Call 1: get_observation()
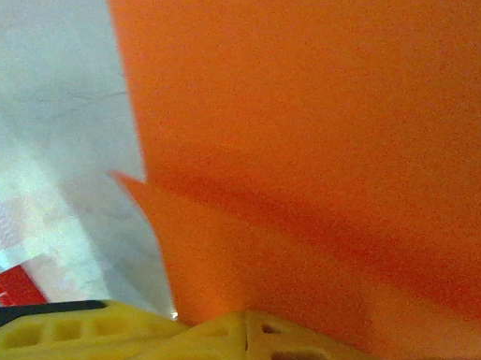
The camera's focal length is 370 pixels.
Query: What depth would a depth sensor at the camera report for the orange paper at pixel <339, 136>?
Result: As far as I can tell, the orange paper at pixel <339, 136> is 5.5 cm from the camera.
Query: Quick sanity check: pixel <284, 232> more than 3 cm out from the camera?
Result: yep
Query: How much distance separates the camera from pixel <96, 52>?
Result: From the lens, pixel <96, 52> is about 9.4 cm away.
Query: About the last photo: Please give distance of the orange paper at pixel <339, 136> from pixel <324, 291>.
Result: The orange paper at pixel <339, 136> and pixel <324, 291> sit about 3.0 cm from each other.
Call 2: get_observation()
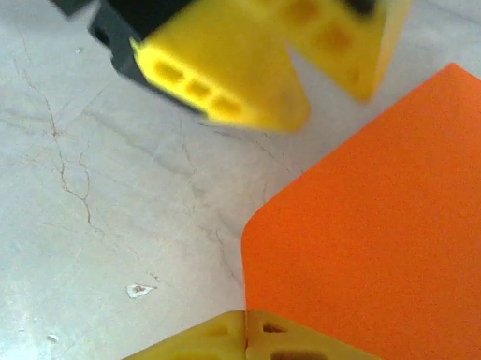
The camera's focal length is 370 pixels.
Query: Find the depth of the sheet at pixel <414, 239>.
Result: The sheet at pixel <414, 239> lies at roughly 14.9 cm from the camera.
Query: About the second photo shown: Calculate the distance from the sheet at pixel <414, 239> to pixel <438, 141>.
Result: The distance of the sheet at pixel <414, 239> from pixel <438, 141> is about 5.3 cm.
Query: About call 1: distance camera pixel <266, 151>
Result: The estimated depth of pixel <266, 151> from the camera is 6.6 cm.
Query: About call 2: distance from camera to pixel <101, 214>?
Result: Pixel <101, 214> lies at roughly 15.8 cm from the camera.
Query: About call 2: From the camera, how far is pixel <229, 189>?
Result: The camera sees pixel <229, 189> at a depth of 16.3 cm.
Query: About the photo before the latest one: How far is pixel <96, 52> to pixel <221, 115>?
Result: The distance separating pixel <96, 52> and pixel <221, 115> is roughly 4.6 cm.
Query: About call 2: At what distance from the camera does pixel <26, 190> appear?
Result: The camera is separated from pixel <26, 190> by 16.3 cm.
